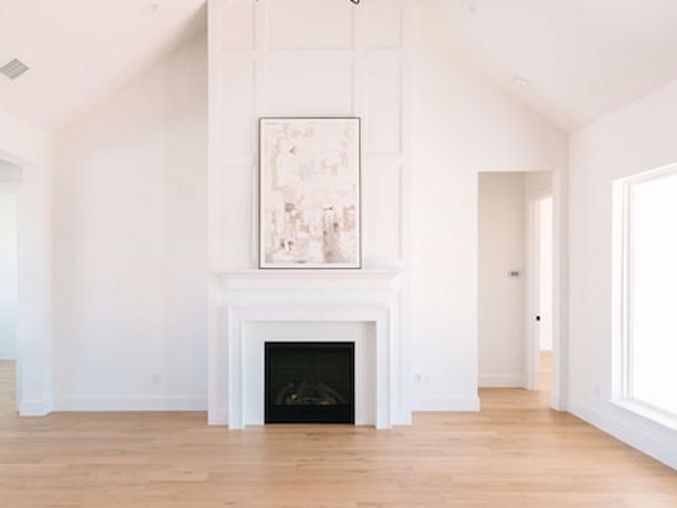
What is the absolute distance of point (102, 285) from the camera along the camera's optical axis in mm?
5896

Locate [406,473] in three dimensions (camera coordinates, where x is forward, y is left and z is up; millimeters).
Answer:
(4151, -458, -1489)

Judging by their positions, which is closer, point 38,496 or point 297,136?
point 38,496

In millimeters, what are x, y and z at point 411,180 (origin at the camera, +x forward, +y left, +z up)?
(5655, -649, 664)

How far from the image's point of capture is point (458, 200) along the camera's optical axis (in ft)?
20.5

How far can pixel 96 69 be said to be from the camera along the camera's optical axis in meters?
5.24

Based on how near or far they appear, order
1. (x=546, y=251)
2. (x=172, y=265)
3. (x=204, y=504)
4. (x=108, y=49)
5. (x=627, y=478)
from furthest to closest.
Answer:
(x=546, y=251), (x=172, y=265), (x=108, y=49), (x=627, y=478), (x=204, y=504)

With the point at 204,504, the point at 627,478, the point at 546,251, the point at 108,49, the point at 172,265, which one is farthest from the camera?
the point at 546,251

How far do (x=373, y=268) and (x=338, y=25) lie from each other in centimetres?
223

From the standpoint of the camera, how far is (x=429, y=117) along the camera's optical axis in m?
6.26

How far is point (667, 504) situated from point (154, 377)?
435 centimetres

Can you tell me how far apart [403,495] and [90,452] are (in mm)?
2399

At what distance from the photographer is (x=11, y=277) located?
30.0ft

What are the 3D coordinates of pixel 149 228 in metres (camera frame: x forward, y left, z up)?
(5.94, 1.87, 0.25)

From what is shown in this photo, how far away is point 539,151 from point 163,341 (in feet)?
13.7

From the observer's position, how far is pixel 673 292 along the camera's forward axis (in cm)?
477

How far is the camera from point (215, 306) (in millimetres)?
5484

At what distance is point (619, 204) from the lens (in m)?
5.40

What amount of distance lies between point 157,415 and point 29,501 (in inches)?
87.1

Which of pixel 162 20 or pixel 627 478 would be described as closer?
pixel 627 478

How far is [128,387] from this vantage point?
232 inches

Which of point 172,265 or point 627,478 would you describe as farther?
point 172,265

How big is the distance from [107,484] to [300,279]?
237 cm
